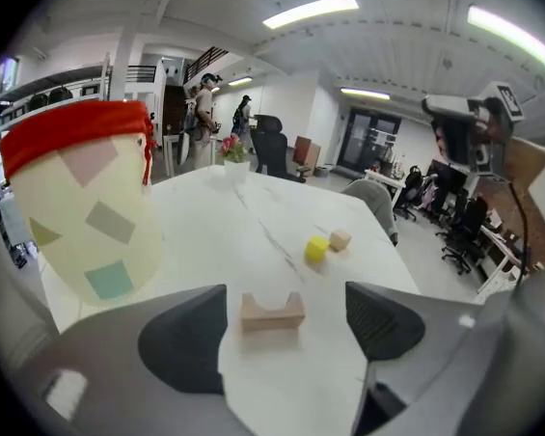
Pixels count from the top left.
Give me the range from the camera to the yellow cube at [315, 250]. -> ~22.4 cm
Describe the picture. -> A gripper's two dark-padded fingers are open around an arch-shaped block on a white table, with two small blocks, a patterned cream container and a potted flower nearby, and people and office chairs in the background.
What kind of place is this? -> An open office or workshop
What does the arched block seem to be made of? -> Wood
How far back from the lens is the arch block at [272, 314]? -> ~12.4 cm
